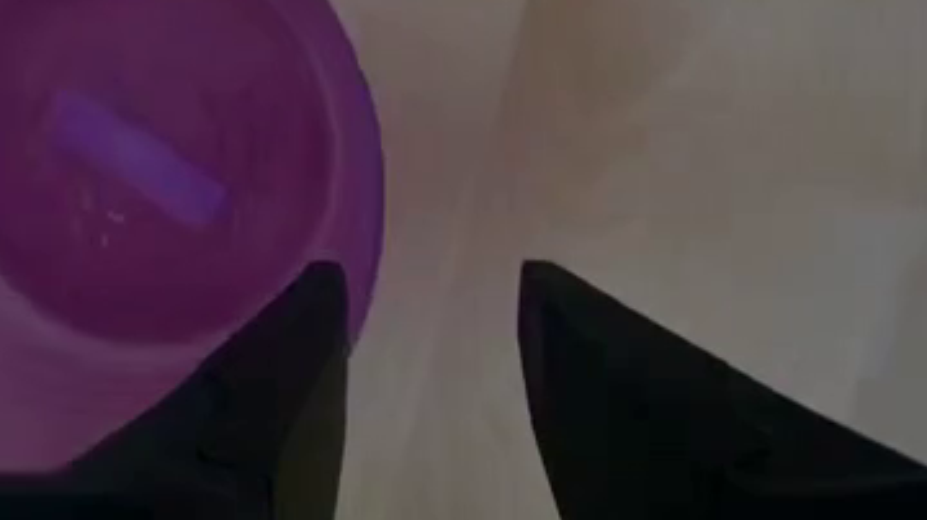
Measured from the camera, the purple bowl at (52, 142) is 183 millimetres away.
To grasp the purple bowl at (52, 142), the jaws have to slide left.
